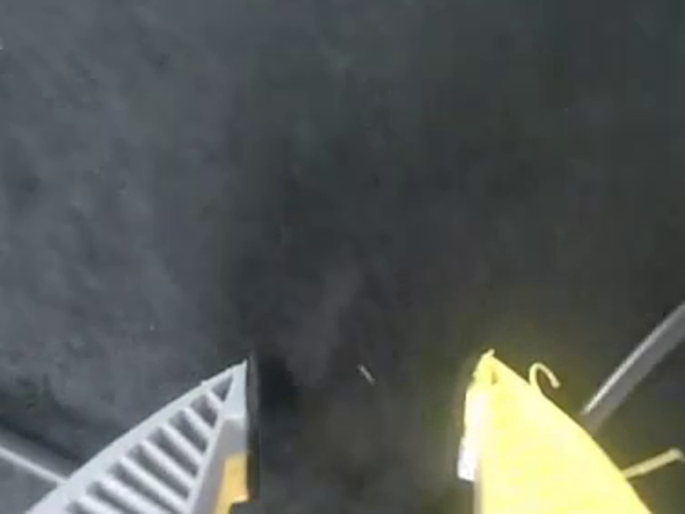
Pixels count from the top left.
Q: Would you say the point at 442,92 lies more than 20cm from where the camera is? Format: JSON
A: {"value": false}
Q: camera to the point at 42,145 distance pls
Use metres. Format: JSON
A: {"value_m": 0.112}
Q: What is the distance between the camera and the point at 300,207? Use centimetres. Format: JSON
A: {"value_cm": 11.6}
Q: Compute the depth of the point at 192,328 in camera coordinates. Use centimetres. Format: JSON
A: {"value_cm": 11.9}
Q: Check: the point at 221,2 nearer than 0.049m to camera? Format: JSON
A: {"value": false}
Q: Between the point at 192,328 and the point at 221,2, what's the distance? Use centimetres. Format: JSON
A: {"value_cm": 4.5}
